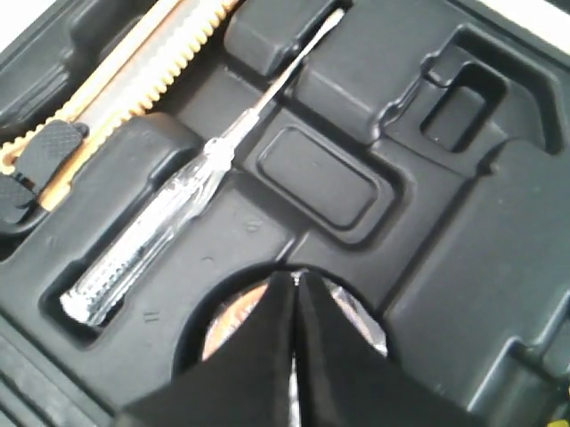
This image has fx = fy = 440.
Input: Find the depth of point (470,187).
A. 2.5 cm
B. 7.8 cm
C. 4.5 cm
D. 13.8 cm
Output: D.
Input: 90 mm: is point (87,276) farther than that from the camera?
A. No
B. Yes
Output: B.
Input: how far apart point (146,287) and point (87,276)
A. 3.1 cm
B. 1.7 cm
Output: B.
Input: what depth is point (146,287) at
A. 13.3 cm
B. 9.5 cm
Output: A.
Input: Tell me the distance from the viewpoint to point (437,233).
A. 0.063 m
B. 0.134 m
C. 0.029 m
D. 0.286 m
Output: B.
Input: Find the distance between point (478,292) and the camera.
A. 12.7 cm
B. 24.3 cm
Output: A.
